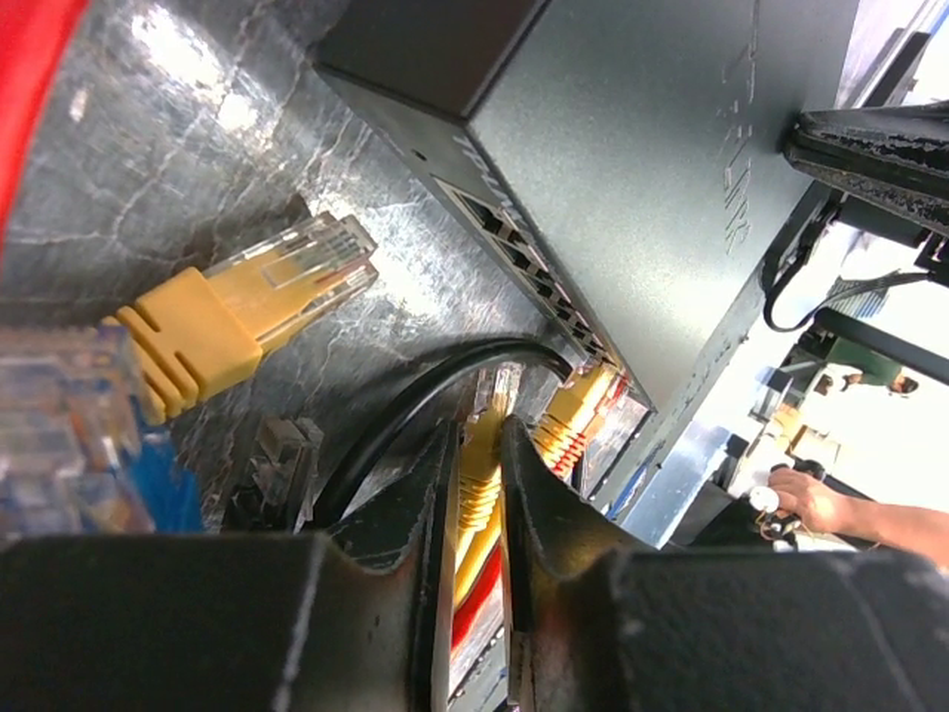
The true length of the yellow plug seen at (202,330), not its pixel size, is 36 millimeters.
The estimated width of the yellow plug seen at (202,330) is 13 millimeters.
